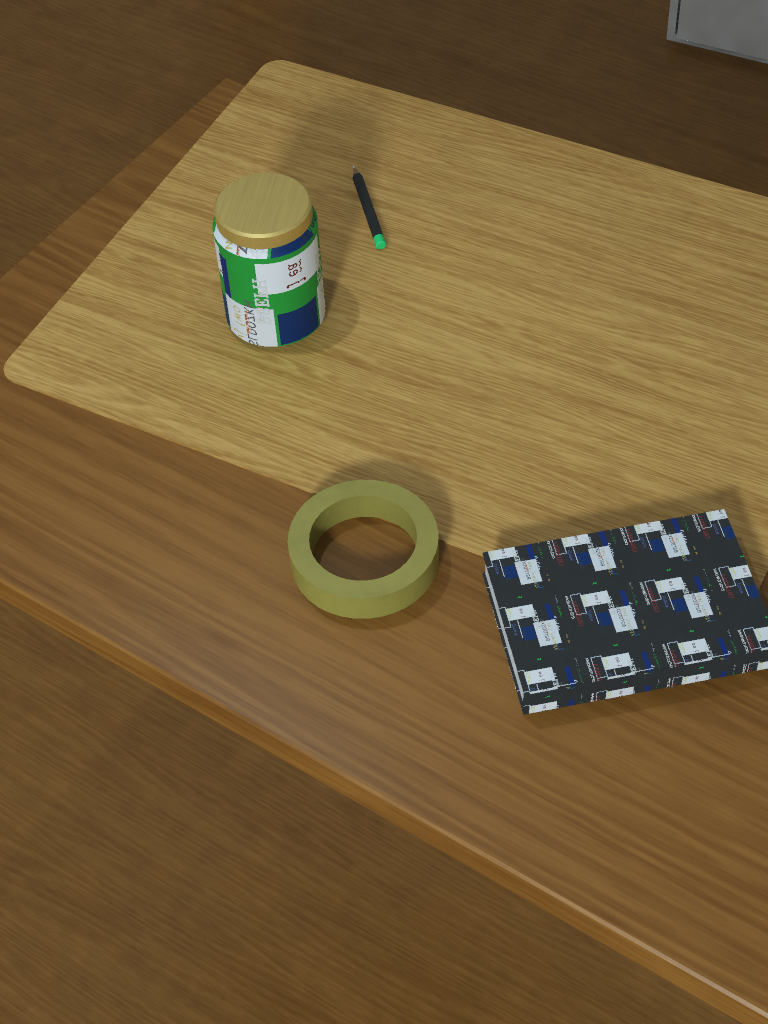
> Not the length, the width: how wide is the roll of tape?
0.10 m.
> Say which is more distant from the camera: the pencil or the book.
The pencil.
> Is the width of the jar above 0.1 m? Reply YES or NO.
NO.
